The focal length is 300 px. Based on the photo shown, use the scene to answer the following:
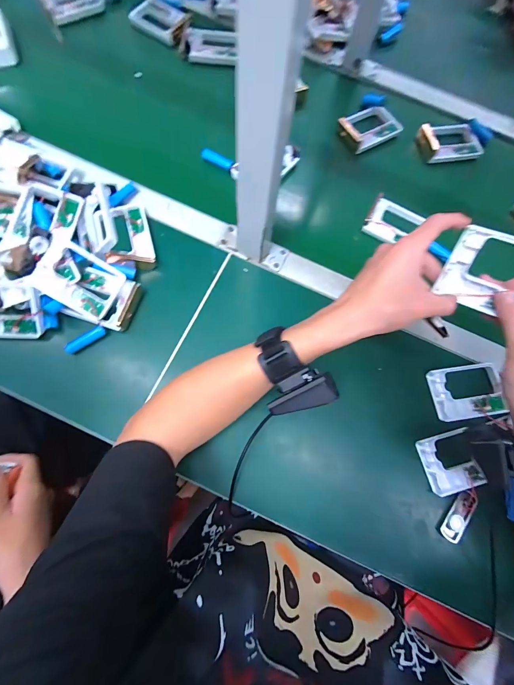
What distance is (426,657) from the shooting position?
0.258 meters

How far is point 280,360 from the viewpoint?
0.897 feet

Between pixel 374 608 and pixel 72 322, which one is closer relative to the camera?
pixel 374 608

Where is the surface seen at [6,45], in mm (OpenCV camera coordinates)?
(-412, -490, 524)

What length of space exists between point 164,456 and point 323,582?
24.1 centimetres

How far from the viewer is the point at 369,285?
0.268 m

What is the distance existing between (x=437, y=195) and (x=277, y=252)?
1.292 feet

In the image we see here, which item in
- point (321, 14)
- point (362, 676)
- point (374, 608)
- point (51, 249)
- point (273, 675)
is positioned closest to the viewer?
point (273, 675)

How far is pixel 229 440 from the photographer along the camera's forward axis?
33.6 cm

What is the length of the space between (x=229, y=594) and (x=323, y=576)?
0.163 m

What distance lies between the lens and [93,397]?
402mm

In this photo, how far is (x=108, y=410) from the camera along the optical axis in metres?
0.406

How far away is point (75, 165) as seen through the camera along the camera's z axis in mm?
485

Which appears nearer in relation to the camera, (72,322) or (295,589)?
(295,589)

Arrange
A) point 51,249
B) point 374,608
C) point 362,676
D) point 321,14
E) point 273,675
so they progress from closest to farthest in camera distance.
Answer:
point 273,675, point 362,676, point 374,608, point 51,249, point 321,14

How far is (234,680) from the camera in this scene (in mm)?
201

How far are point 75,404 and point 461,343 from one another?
1.766 ft

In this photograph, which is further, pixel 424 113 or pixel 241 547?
pixel 424 113

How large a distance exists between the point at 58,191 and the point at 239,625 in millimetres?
531

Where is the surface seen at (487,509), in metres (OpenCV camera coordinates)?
(0.280, 0.202, 0.356)

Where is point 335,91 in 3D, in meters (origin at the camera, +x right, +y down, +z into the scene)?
(0.154, -0.493, 0.609)

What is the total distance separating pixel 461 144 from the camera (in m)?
0.540

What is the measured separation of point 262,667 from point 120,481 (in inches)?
7.05
